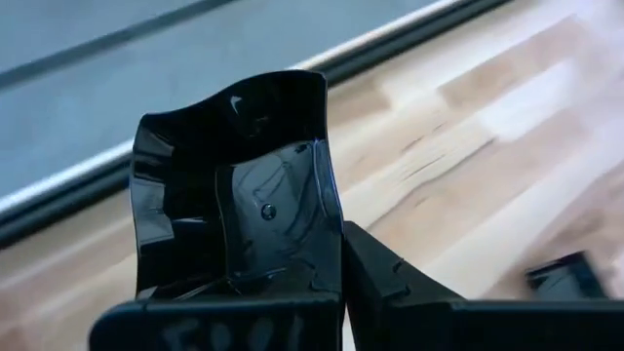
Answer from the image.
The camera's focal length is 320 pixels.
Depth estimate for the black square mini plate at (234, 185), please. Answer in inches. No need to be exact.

6 in or so.

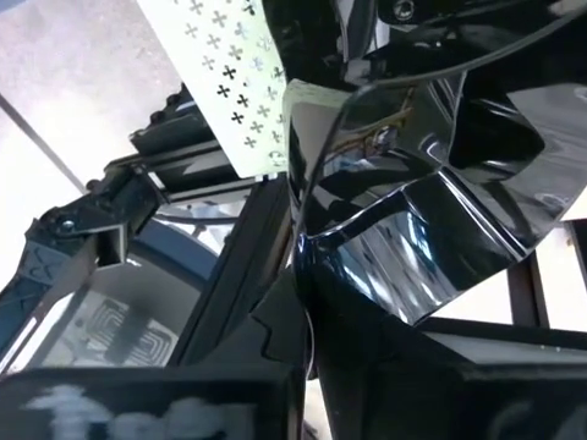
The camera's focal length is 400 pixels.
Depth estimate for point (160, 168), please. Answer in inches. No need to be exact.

18 in or so.

